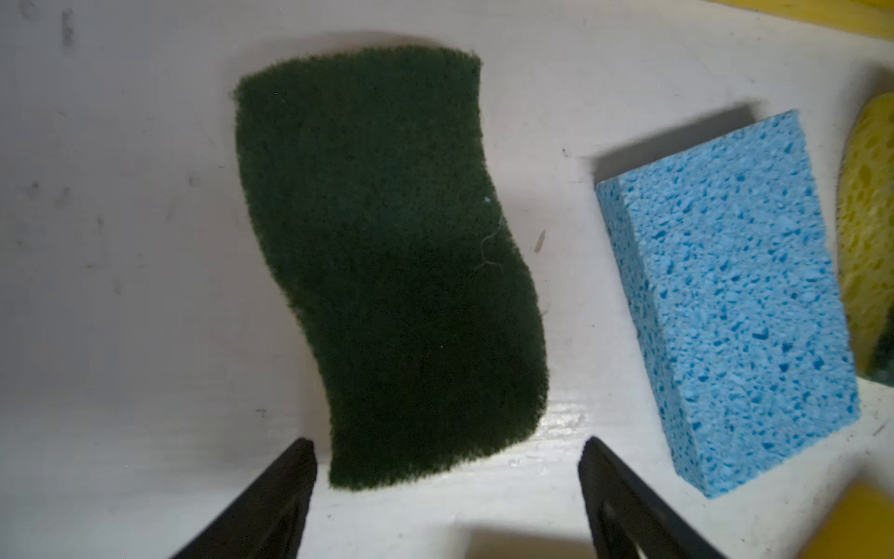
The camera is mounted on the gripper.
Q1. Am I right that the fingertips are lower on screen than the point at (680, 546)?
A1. nope

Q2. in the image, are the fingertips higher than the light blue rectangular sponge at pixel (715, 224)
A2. nope

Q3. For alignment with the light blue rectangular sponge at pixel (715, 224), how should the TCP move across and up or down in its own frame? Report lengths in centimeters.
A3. right 9.6 centimeters, up 5.2 centimeters

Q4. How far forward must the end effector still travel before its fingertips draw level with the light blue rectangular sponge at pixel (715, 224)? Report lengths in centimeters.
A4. around 4.4 centimeters

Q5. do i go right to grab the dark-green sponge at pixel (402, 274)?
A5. nope

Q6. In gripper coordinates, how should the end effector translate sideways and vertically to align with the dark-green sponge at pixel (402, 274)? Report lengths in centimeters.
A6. left 1.2 centimeters, up 4.9 centimeters

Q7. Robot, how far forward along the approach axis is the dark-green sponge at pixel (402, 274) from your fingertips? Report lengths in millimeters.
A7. around 14 millimeters

